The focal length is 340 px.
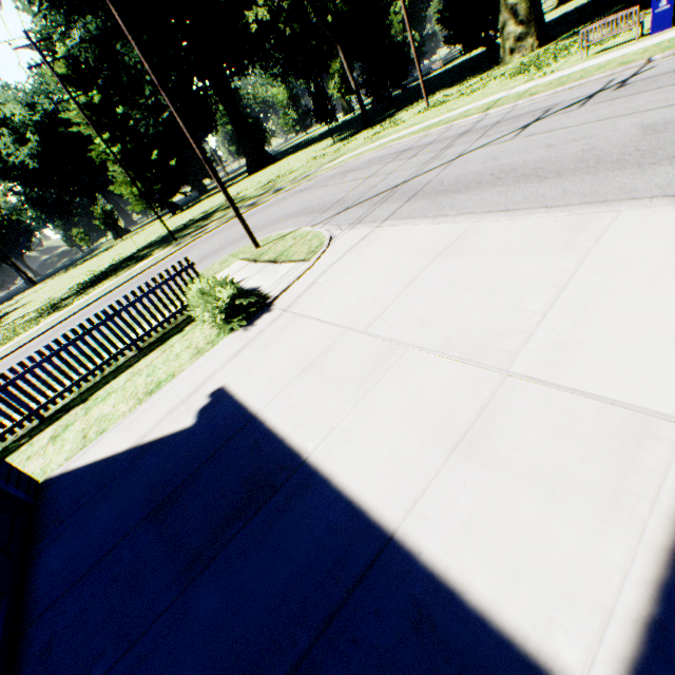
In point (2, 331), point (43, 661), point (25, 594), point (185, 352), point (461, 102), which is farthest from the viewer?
point (2, 331)

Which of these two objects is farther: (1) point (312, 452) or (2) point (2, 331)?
(2) point (2, 331)

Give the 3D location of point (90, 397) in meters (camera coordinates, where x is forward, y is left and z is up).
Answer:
(7.64, 5.60, -1.35)

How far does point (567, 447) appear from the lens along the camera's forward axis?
8.54 feet

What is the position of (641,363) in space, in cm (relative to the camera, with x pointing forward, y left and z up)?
(286, -258, -22)

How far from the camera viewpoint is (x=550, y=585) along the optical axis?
2.04 metres

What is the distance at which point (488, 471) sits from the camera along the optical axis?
2707 millimetres

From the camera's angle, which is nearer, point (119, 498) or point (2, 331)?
point (119, 498)

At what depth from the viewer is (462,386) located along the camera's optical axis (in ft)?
11.4

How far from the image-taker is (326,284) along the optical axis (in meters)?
6.89

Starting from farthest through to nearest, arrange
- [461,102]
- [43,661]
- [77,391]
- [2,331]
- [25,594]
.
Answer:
[2,331], [461,102], [77,391], [25,594], [43,661]

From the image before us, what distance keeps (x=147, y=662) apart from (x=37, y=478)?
4737 mm

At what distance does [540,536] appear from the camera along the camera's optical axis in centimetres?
225

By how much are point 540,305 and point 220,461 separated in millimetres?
4205

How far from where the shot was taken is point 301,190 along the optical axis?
18.2 m

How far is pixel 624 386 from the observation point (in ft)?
9.11

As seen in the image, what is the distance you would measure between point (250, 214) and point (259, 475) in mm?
18067

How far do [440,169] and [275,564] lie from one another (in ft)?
34.8

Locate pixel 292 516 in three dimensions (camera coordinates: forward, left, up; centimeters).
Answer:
(314, 42, -166)

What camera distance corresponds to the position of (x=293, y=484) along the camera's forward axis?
11.2 feet

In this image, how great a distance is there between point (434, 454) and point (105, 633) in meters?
3.34

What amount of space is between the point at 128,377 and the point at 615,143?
1105 centimetres

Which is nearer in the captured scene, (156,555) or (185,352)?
(156,555)
